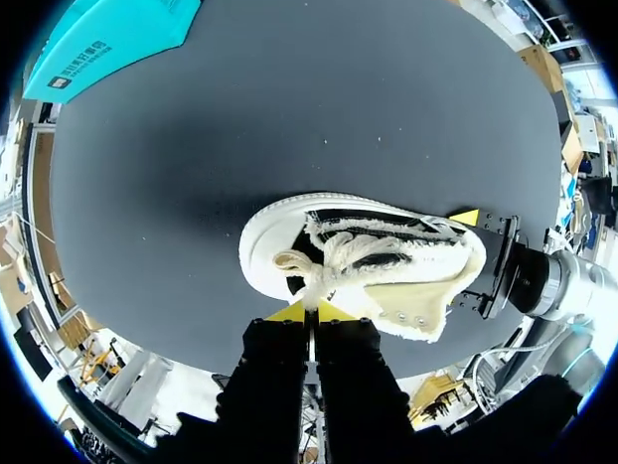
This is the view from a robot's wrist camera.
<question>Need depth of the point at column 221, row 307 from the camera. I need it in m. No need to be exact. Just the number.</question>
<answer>0.23</answer>
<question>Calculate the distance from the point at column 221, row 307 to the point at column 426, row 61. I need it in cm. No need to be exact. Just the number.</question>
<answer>39</answer>
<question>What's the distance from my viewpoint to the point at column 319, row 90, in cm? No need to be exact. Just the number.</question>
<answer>17</answer>
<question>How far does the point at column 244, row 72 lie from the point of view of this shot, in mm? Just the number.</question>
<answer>162</answer>
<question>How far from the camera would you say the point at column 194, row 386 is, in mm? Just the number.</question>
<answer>1361</answer>
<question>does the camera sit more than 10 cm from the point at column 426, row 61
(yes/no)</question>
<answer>Yes.</answer>
